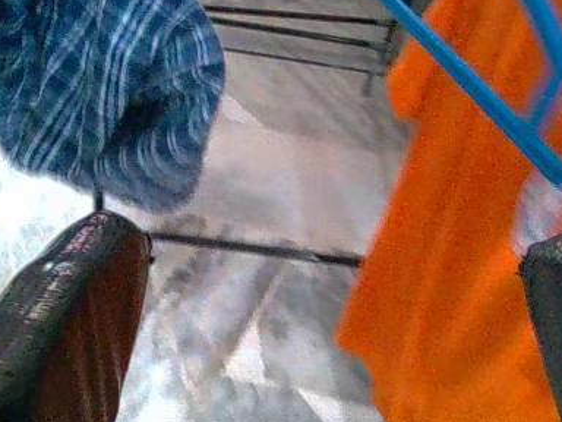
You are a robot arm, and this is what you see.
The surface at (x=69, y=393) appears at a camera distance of 69 millimeters.
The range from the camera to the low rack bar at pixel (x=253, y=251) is 1035 millimeters.
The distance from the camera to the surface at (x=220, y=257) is 1013 millimeters.
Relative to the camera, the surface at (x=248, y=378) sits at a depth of 863 millimeters.
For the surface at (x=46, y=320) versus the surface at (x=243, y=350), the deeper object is the surface at (x=243, y=350).
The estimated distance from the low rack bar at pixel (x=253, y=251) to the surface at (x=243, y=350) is 201 millimeters.
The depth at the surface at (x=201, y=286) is 965 millimeters.
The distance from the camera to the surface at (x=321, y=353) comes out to 912 millimeters.
